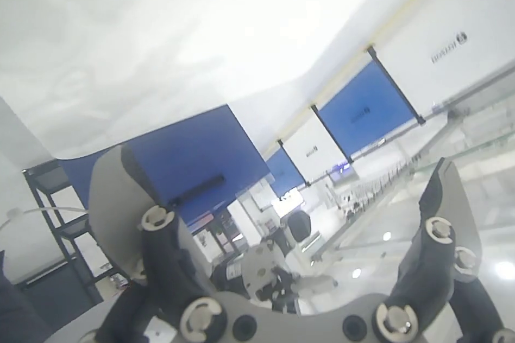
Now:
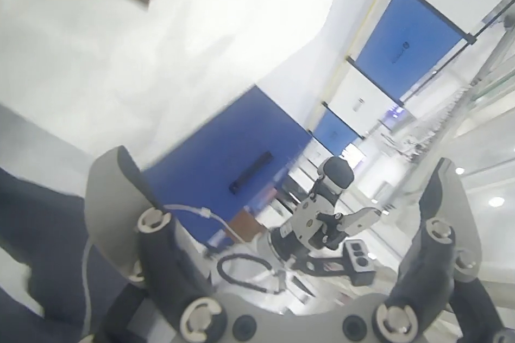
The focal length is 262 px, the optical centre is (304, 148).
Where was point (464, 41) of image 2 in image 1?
[415, 120]
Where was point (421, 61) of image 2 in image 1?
[376, 128]
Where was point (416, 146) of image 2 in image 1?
[355, 204]
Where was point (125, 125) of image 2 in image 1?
[83, 108]
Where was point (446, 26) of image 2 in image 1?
[403, 103]
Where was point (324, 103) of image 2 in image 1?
[280, 141]
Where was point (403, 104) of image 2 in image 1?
[352, 162]
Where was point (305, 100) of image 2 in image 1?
[263, 133]
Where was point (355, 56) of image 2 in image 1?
[319, 106]
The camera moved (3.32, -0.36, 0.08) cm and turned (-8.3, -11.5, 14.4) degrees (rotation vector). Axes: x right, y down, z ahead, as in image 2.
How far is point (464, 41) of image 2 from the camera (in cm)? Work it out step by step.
Match in image 1: (415, 120)
Lens distortion: small
Corrected for the turn = (415, 120) rotated by (8.3, 11.5, -14.4) degrees = (471, 37)
Parallax in x = 471 - 464 = 7 px, too small to triangulate
Depth by eye ≈ 286.2 cm
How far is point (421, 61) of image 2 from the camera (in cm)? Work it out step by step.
Match in image 1: (376, 128)
Lens distortion: small
Corrected for the turn = (376, 128) rotated by (8.3, 11.5, -14.4) degrees = (426, 60)
Parallax in x = 426 - 421 = 5 px, too small to triangulate
Depth by eye ≈ 337.3 cm
